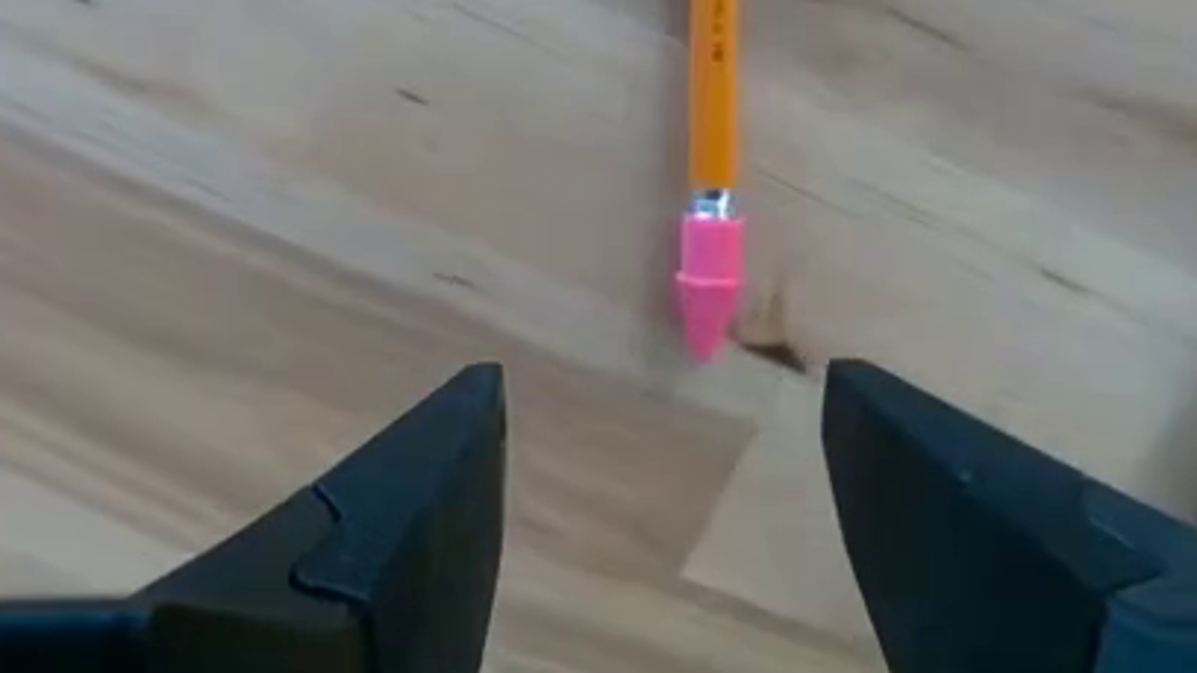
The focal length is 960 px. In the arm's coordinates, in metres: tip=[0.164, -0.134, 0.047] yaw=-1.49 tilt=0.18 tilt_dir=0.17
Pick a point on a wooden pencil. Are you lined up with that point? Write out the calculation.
Wooden pencil: at (710, 1)
Where the gripper would land: (650, 279)
Gap right in the picture ≈ 0.009 m
Gap up in the picture ≈ 0.048 m
Picture right, in the arm's axes = (cos(yaw), sin(yaw)) = (cos(-1.49), sin(-1.49)) = (0.081, -0.997)
Picture up, in the arm's axes = (-sin(yaw), cos(yaw)) = (0.997, 0.081)
Move = gap right × picture right + gap up × picture up = 0.009 × (0.081, -0.997) + 0.048 × (0.997, 0.081) = (0.049, -0.005) m
New position = tip + move = (0.164, -0.134) + (0.049, -0.005) = (0.213, -0.139) m
Length of the move = √(0.049² + (-0.005)²) = 0.049 m
Lined up (within 0.02 m)? 0.049 ≥ 0.02, so no
